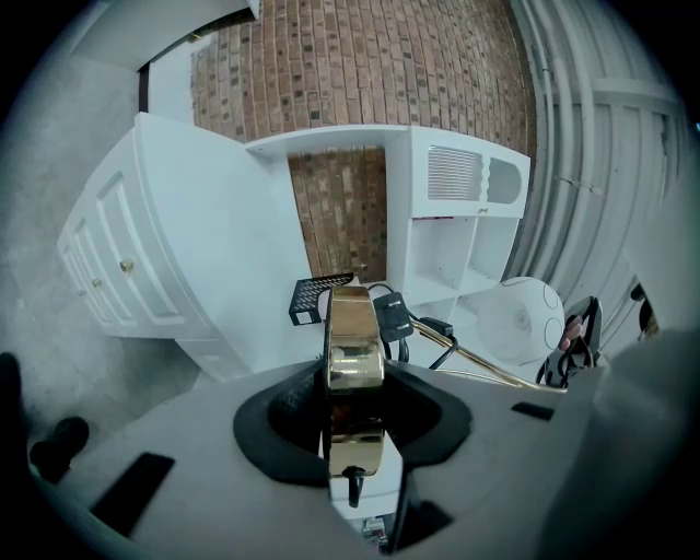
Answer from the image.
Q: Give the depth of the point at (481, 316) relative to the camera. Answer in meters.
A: 1.084
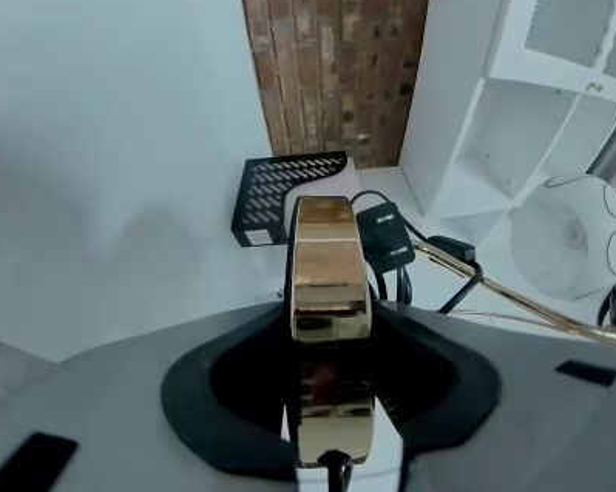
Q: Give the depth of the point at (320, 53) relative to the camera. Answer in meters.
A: 0.474
